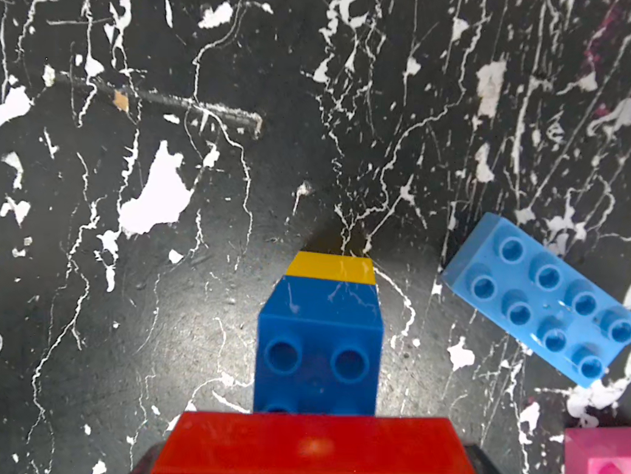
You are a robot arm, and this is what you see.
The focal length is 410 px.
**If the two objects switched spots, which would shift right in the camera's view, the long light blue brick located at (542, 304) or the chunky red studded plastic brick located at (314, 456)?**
the chunky red studded plastic brick

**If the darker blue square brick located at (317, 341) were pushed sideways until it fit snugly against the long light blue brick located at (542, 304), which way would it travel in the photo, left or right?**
right

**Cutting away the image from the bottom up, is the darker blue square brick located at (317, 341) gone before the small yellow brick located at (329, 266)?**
yes

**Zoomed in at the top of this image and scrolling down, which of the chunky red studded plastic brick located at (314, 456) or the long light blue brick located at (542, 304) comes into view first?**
the long light blue brick

